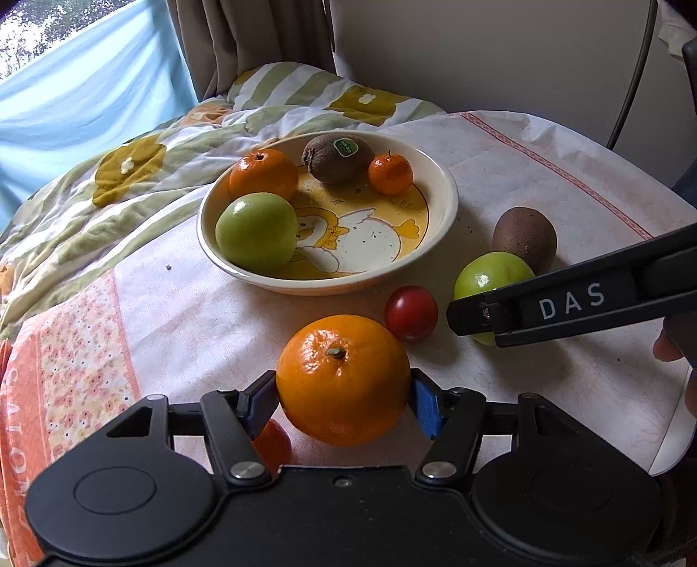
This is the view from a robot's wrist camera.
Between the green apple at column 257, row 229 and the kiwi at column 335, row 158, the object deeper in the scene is the kiwi.
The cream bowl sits 24 cm from the camera.
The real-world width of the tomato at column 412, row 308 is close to 3 cm.
